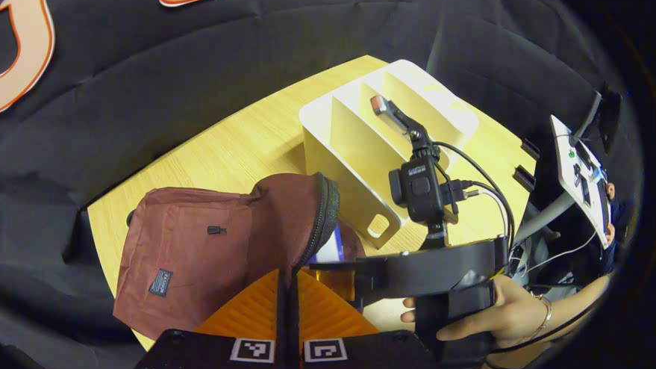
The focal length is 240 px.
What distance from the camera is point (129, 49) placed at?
0.759 feet

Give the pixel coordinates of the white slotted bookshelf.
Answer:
(385, 122)

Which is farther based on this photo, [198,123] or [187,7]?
[198,123]

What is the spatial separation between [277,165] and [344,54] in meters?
0.533

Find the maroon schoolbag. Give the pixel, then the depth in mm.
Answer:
[192, 250], 314 mm

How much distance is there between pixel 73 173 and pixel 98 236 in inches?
7.83

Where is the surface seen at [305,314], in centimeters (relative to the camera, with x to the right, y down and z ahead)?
(-0.7, 6.7, 9.4)

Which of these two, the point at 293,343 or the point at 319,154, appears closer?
the point at 293,343

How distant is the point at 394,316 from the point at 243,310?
393 millimetres

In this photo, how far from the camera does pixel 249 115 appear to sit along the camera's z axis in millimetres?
627

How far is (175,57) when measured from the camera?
1.046 ft

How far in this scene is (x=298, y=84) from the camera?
71.8cm

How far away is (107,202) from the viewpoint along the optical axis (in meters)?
0.427

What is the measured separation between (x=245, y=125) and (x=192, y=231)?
0.387 metres

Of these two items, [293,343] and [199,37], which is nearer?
[293,343]

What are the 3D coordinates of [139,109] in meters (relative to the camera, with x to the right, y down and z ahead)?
(-0.370, -0.175, 0.347)

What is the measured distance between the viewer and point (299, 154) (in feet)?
1.857

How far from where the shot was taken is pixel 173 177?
0.498 metres

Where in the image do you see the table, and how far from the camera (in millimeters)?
(221, 152), 552 millimeters

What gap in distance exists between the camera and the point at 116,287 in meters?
0.324
